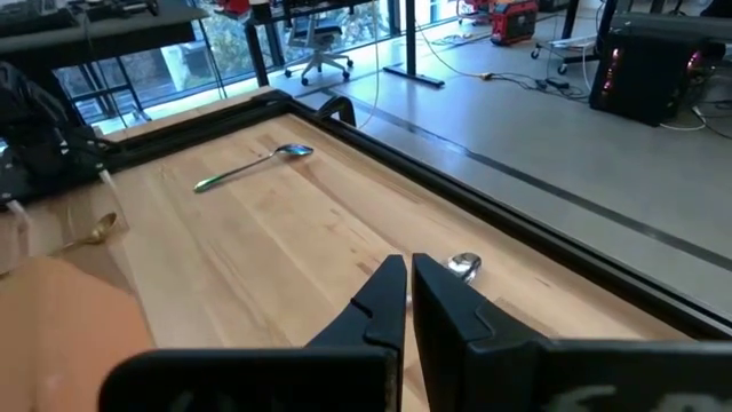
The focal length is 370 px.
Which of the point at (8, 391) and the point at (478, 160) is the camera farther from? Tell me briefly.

It's the point at (478, 160).

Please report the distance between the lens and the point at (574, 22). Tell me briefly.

It's about 3.52 meters away.

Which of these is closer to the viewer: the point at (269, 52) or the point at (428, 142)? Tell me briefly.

The point at (428, 142) is closest.

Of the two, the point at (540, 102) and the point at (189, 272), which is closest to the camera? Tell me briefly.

Closer: the point at (189, 272)

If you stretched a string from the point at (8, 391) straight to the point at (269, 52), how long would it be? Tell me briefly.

Approximately 3.55 meters.

